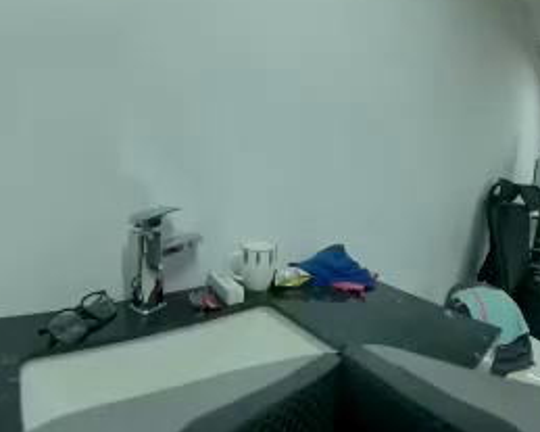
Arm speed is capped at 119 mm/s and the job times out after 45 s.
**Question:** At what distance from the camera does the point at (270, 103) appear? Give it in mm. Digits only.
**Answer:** 699

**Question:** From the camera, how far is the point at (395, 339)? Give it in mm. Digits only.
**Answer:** 497

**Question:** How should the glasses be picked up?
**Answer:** Grip them gently by the frame and avoid touching or pressing on the lenses.

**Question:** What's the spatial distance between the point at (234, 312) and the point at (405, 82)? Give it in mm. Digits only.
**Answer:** 961

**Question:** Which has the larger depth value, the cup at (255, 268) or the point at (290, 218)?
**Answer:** point at (290, 218)

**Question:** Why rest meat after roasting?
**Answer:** Resting lets the juices settle back through the meat so it stays moist when cut.

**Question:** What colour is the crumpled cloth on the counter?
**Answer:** The crumpled cloth is blue.

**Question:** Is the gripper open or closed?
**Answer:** It can't be clearly told

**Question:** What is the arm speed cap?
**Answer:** 119 mm/s

